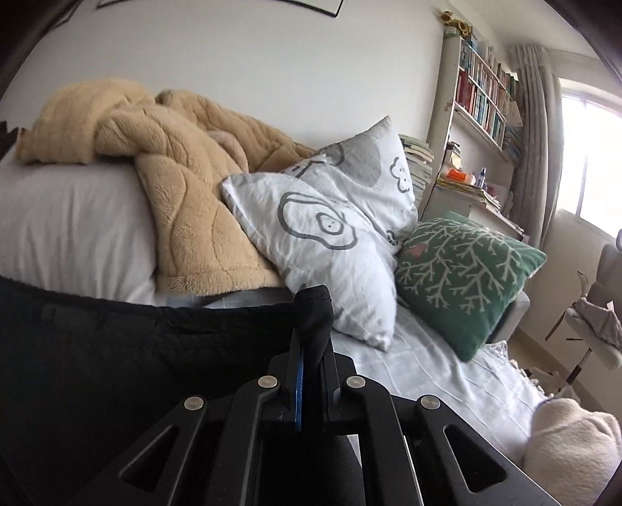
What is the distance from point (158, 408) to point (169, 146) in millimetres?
290

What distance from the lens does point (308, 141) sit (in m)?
0.759

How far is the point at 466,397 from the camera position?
27.9cm

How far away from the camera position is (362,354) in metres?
0.338

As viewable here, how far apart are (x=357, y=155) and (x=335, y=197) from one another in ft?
0.487

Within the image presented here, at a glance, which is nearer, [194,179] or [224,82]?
[194,179]

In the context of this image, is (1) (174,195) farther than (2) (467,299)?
No

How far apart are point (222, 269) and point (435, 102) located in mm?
1359

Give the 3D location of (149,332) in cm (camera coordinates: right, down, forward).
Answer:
(-14.2, 5.4, 16.9)

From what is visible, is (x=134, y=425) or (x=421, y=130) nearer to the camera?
(x=134, y=425)

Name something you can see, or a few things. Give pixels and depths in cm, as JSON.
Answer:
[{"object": "green cushion", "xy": [463, 273], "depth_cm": 43.9}, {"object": "tan fleece blanket", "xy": [187, 187], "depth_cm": 24.7}, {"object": "patterned pillow", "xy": [331, 234], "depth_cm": 38.5}]

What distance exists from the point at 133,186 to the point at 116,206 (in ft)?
0.121

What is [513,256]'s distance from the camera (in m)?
0.394

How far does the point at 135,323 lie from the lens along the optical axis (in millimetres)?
171

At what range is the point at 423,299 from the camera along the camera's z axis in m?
0.480

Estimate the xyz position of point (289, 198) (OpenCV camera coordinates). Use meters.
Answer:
(-0.037, -0.118, 0.374)

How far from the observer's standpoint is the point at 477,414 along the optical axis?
24.5cm

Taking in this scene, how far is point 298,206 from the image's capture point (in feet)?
1.229
